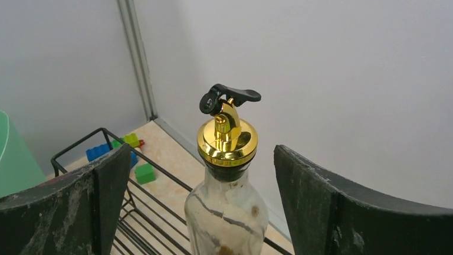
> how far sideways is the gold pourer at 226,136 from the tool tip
1.3 cm right.
